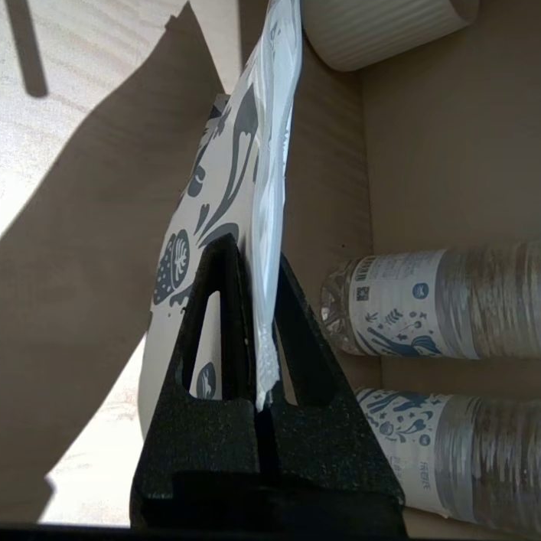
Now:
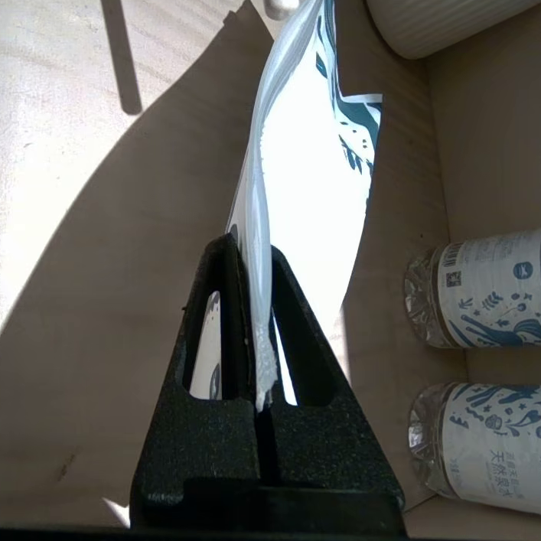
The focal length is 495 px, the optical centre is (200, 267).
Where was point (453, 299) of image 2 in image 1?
[361, 312]
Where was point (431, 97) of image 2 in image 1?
[363, 108]
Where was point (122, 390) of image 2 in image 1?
[22, 413]
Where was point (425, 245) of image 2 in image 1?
[345, 254]
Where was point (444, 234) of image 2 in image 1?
[367, 243]
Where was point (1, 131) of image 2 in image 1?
out of view
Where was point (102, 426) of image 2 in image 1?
[2, 447]
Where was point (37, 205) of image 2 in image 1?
out of view
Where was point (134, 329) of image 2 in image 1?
[36, 355]
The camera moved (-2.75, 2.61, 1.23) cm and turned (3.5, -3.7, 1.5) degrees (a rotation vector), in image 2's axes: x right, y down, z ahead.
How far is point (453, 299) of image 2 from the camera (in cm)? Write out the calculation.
Match in image 1: (361, 312)
Lens distortion: small
Without the rotation = (361, 312) rotated by (-3.5, 3.7, -1.5) degrees = (400, 339)
Shift in x = 400 - 453 = -53 px
Pixels from centre = 400 - 200 = 200 px
Depth = (focal length * move right - pixels from centre * move ahead) / shift = (495 * (-2.75) - 200 * 1.23) / (-53) = (-1361.25 - 246) / (-53) = -1607.25 / (-53) = 30.3 cm
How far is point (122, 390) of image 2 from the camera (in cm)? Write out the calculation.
Match in image 1: (22, 413)
Lens distortion: small
Without the rotation = (22, 413) rotated by (-3.5, 3.7, -1.5) degrees = (58, 447)
Shift in x = 58 - 122 = -64 px
Pixels from centre = 58 - 200 = -142 px
Depth = (focal length * move right - pixels from centre * move ahead) / shift = (495 * (-2.75) - (-142) * 1.23) / (-64) = (-1361.25 - (-174.66)) / (-64) = -1186.59 / (-64) = 18.5 cm
